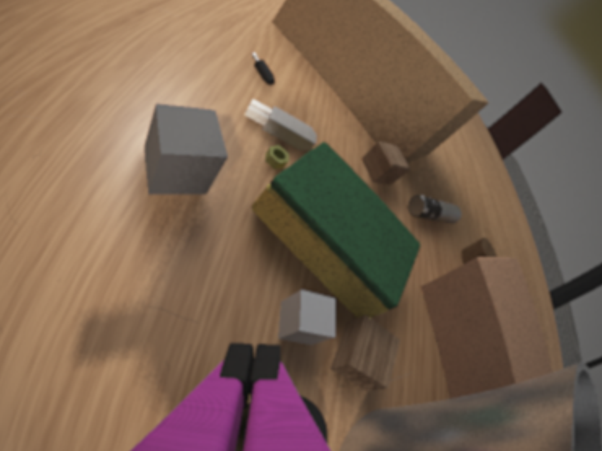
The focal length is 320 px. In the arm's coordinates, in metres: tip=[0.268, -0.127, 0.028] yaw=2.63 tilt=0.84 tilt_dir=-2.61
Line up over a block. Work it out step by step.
Block: pixel (306, 318)
Going straight down, the gripper lands at: (234, 362)
Offset right in the picture ≈ 0.025 m
Offset up in the picture ≈ 0.020 m
Picture right, in the arm's axes = (cos(yaw), sin(yaw)) = (cos(2.63), sin(2.63)) = (-0.872, 0.490)
Picture up, in the arm's axes = (-sin(yaw), cos(yaw)) = (-0.490, -0.872)
Move = offset right * picture right + offset up * picture up = 0.025 * (-0.872, 0.490) + 0.020 * (-0.490, -0.872) = (-0.032, -0.005) m
Goal = tip + move = (0.268, -0.127) + (-0.032, -0.005) = (0.236, -0.132) m
Length of the move = sqrt((-0.032)^2 + (-0.005)^2) = 0.032 m
Lined up to begin with (within 0.02 m)? 0.032 >= 0.02, so no
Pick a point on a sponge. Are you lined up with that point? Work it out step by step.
Sponge: pixel (340, 230)
Going straight down, the gripper lands at: (234, 362)
Offset right in the picture ≈ 0.040 m
Offset up in the picture ≈ 0.062 m
Picture right, in the arm's axes = (cos(yaw), sin(yaw)) = (cos(2.63), sin(2.63)) = (-0.872, 0.490)
Picture up, in the arm's axes = (-sin(yaw), cos(yaw)) = (-0.490, -0.872)
Move = offset right * picture right + offset up * picture up = 0.040 * (-0.872, 0.490) + 0.062 * (-0.490, -0.872) = (-0.065, -0.034) m
Goal = tip + move = (0.268, -0.127) + (-0.065, -0.034) = (0.203, -0.161) m
Length of the move = sqrt((-0.065)^2 + (-0.034)^2) = 0.073 m
Lined up (within 0.02 m)? 0.073 >= 0.02, so no
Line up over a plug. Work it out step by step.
Plug: pixel (283, 126)
Going straight down, the gripper lands at: (234, 362)
Offset right in the picture ≈ 0.016 m
Offset up in the picture ≈ 0.145 m
Picture right, in the arm's axes = (cos(yaw), sin(yaw)) = (cos(2.63), sin(2.63)) = (-0.872, 0.490)
Picture up, in the arm's axes = (-sin(yaw), cos(yaw)) = (-0.490, -0.872)
Move = offset right * picture right + offset up * picture up = 0.016 * (-0.872, 0.490) + 0.145 * (-0.490, -0.872) = (-0.085, -0.119) m
Goal = tip + move = (0.268, -0.127) + (-0.085, -0.119) = (0.183, -0.246) m
Length of the move = sqrt((-0.085)^2 + (-0.119)^2) = 0.146 m
Lined up to begin with (within 0.02 m)? 0.146 >= 0.02, so no
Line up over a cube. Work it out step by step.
Cube: pixel (183, 150)
Going straight down, the gripper lands at: (234, 362)
Offset right in the picture ≈ -0.042 m
Offset up in the picture ≈ 0.075 m
Picture right, in the arm's axes = (cos(yaw), sin(yaw)) = (cos(2.63), sin(2.63)) = (-0.872, 0.490)
Picture up, in the arm's axes = (-sin(yaw), cos(yaw)) = (-0.490, -0.872)
Move = offset right * picture right + offset up * picture up = -0.042 * (-0.872, 0.490) + 0.075 * (-0.490, -0.872) = (0.000, -0.086) m
Goal = tip + move = (0.268, -0.127) + (0.000, -0.086) = (0.268, -0.213) m
Length of the move = sqrt(0.000^2 + (-0.086)^2) = 0.086 m
Lined up to begin with (within 0.02 m)? 0.086 >= 0.02, so no
